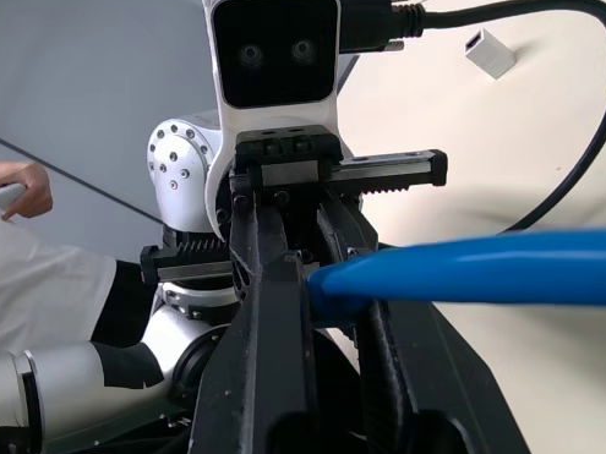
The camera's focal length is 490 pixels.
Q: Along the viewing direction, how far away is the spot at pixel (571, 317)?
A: 233 mm.
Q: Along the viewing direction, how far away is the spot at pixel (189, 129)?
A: 250 mm.
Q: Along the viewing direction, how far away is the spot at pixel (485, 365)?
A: 67 mm.
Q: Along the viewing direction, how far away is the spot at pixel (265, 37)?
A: 146 mm.
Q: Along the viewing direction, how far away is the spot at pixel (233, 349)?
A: 69 mm.
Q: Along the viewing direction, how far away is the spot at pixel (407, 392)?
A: 62 mm.
